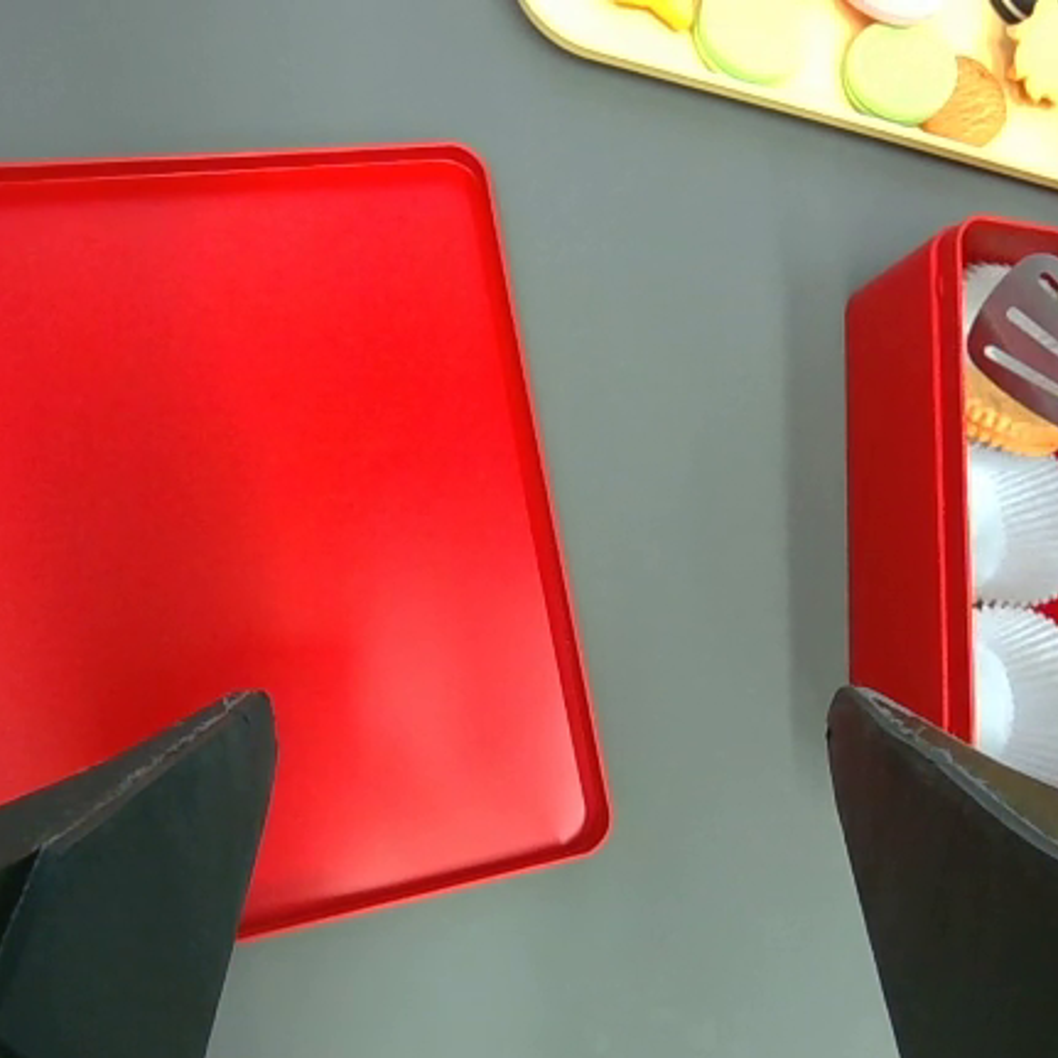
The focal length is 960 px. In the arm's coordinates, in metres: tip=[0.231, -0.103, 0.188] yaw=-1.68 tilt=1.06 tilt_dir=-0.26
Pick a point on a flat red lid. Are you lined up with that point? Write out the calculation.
Flat red lid: at (214, 492)
Where the gripper would land if lowered vertically: (414, 732)
Offset right in the picture ~ -0.067 m
Offset up in the picture ~ 0.076 m
Picture right, in the arm's axes = (cos(yaw), sin(yaw)) = (cos(-1.68), sin(-1.68)) = (-0.109, -0.994)
Picture up, in the arm's axes = (-sin(yaw), cos(yaw)) = (0.994, -0.109)
Move = offset right * picture right + offset up * picture up = -0.067 * (-0.109, -0.994) + 0.076 * (0.994, -0.109) = (0.083, 0.058) m
New position = tip + move = (0.231, -0.103) + (0.083, 0.058) = (0.314, -0.045) m
Length of the move = sqrt(0.083**2 + 0.058**2) = 0.101 m
Lined up (within 0.02 m)? 0.101 >= 0.02, so no
